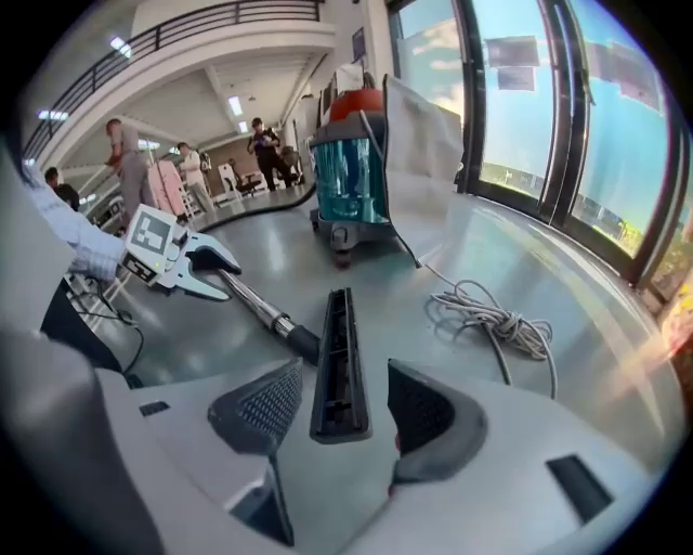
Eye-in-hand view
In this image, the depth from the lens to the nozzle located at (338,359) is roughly 14 cm.
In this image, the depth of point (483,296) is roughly 33 cm.
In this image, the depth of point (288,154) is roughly 299 cm.
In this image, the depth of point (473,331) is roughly 27 cm.
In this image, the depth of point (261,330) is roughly 31 cm.
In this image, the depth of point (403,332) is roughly 29 cm.
